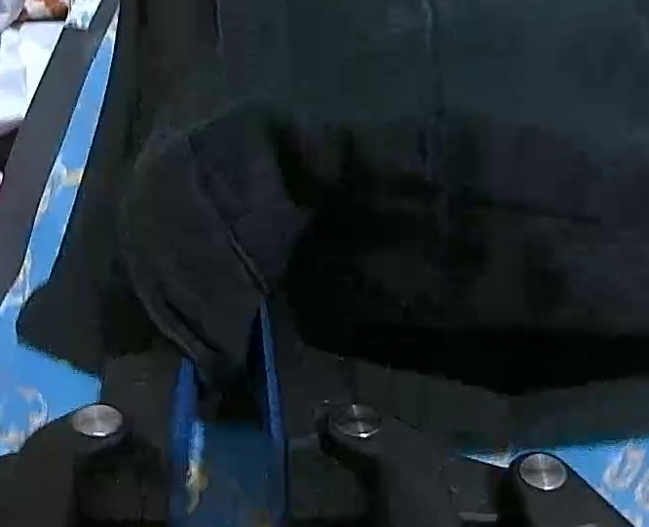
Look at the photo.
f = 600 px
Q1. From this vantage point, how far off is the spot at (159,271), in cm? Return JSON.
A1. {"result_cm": 11.0}

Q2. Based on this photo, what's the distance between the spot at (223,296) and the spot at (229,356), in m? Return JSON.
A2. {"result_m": 0.012}

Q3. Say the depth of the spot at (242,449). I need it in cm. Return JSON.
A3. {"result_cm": 13.1}

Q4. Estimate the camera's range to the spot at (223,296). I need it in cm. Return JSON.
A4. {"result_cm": 11.3}

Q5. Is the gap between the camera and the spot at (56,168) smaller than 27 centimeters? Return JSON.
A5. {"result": true}

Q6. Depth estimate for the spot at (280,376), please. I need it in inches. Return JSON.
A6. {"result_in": 3.7}

